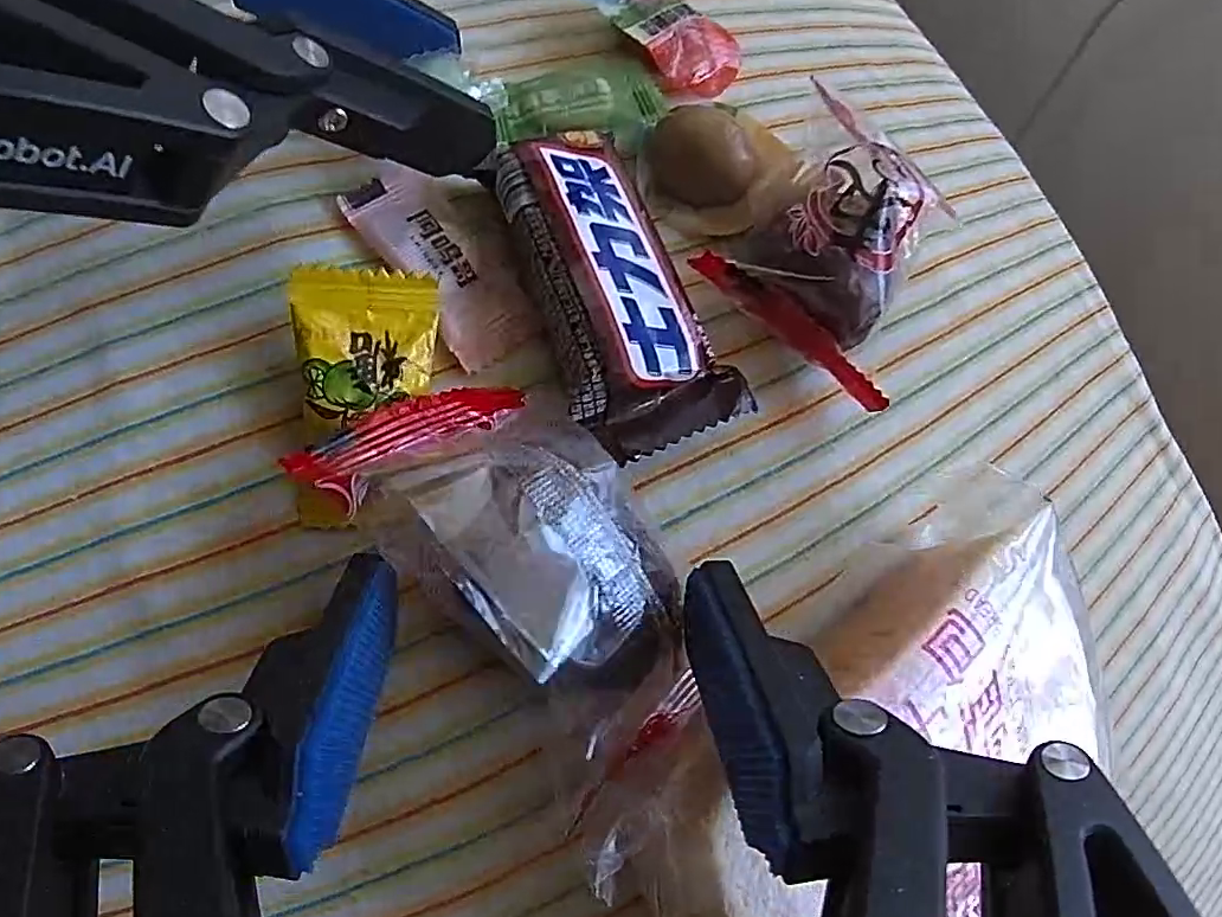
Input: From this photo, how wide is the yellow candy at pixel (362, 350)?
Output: The yellow candy at pixel (362, 350): about 2.4cm.
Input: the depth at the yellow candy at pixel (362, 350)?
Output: It's about 12.4cm away.
